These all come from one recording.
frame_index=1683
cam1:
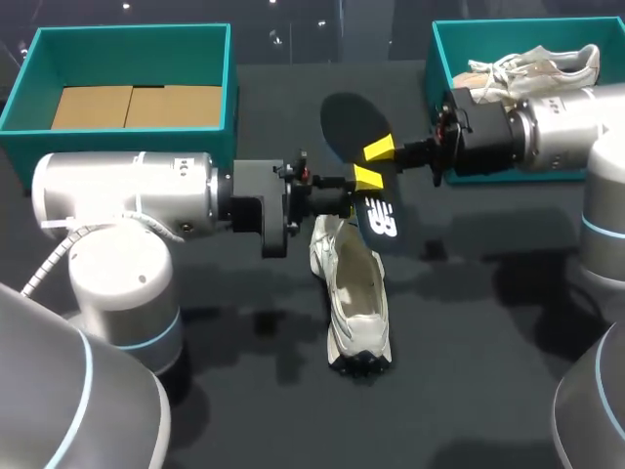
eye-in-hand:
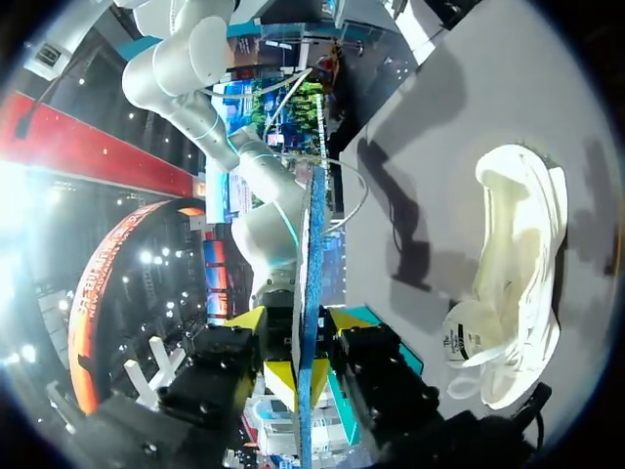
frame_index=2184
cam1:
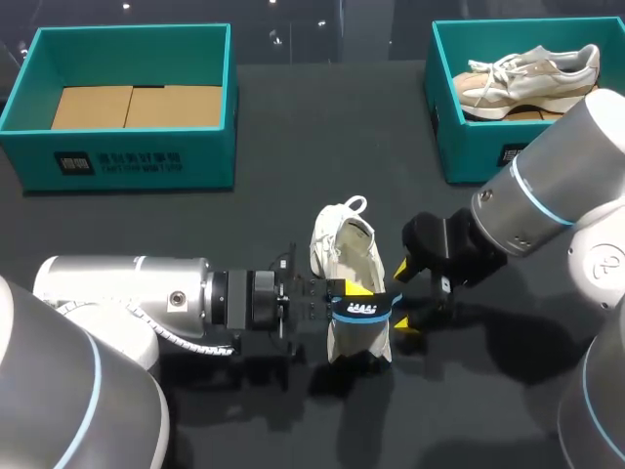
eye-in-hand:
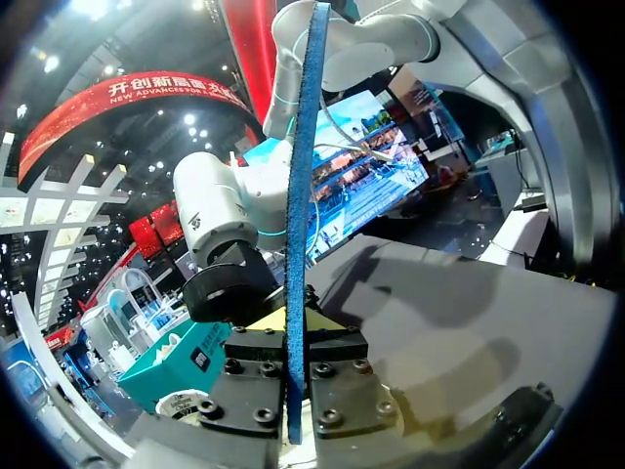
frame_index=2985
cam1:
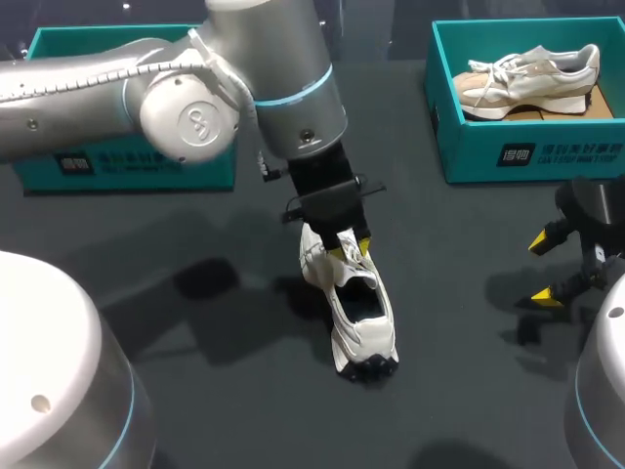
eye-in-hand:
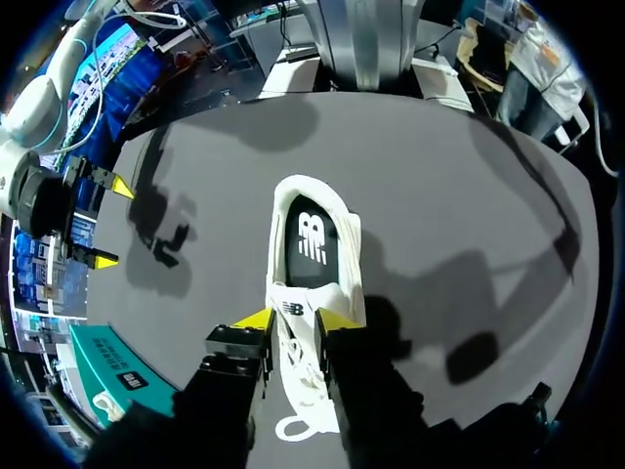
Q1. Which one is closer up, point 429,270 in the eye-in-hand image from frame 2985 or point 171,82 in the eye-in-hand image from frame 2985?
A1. point 429,270 in the eye-in-hand image from frame 2985

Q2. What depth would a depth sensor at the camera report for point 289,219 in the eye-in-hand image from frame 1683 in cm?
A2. 35

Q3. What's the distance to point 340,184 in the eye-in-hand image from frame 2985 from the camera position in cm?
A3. 27

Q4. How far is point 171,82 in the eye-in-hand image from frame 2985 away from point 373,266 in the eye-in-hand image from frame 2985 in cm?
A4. 386

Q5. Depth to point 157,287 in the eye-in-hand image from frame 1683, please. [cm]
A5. 441

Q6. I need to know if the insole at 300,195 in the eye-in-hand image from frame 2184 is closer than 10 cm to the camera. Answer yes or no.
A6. yes

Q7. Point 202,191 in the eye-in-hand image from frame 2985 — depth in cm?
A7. 33

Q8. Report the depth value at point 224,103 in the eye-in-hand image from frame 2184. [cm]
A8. 417

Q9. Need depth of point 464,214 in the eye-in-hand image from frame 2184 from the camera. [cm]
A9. 179

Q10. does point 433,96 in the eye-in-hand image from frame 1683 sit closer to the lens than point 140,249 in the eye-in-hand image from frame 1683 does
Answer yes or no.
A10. yes

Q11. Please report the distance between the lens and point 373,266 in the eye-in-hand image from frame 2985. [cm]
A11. 24

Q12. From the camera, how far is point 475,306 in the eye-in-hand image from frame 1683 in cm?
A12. 12

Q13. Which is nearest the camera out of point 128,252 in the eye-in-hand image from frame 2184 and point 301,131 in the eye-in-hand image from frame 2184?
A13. point 301,131 in the eye-in-hand image from frame 2184

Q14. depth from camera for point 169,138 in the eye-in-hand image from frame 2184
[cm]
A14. 422

